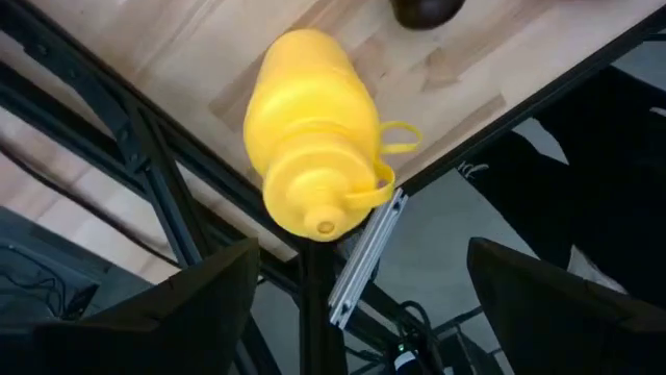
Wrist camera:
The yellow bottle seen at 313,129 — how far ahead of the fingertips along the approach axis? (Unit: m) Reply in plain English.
The yellow bottle seen at 313,129 is 0.044 m ahead.
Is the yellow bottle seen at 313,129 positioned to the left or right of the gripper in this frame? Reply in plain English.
Hmm, left.
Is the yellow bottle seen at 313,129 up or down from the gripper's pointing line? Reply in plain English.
Move the gripper up.
